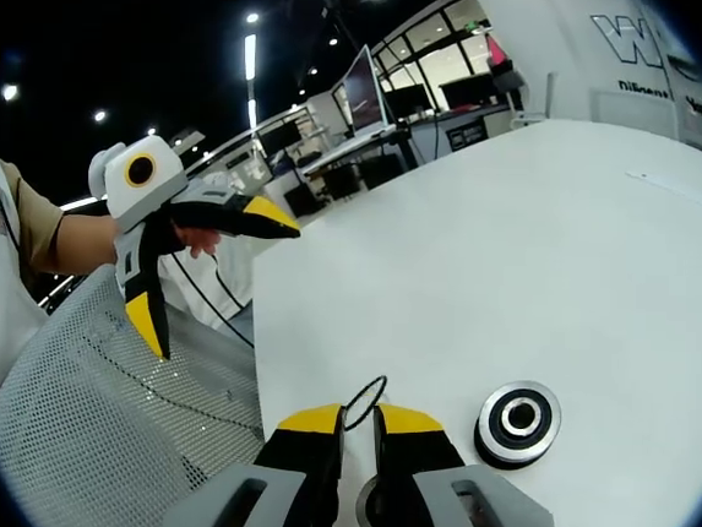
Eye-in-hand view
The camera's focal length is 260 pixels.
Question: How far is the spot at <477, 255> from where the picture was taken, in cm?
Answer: 22.2 cm.

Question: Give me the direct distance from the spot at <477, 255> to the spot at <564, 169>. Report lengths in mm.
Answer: 276 mm.

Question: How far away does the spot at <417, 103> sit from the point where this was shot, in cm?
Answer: 190.7 cm.

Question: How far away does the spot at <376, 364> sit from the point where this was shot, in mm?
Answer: 171 mm.

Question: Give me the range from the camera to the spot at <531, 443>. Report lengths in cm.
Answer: 7.1 cm.

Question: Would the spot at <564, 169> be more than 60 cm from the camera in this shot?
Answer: No.

